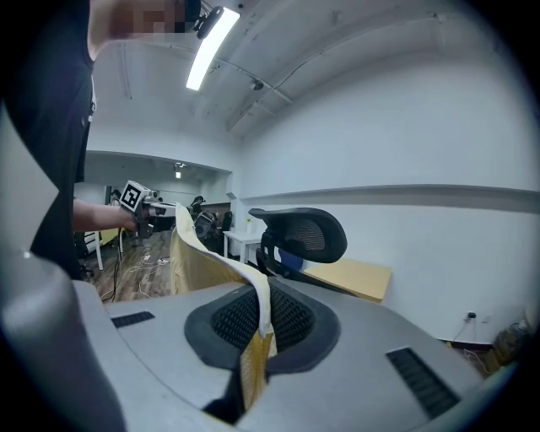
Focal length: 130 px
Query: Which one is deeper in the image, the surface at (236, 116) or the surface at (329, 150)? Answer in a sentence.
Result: The surface at (236, 116) is further away.
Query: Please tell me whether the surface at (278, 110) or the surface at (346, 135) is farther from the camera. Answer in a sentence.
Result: That's the surface at (278, 110).
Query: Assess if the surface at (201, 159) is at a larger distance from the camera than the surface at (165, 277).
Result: yep
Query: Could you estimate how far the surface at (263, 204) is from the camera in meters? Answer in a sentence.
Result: I'd say 2.55 m.
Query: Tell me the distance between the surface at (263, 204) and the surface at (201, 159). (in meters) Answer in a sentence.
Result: That's roughly 1.77 m.
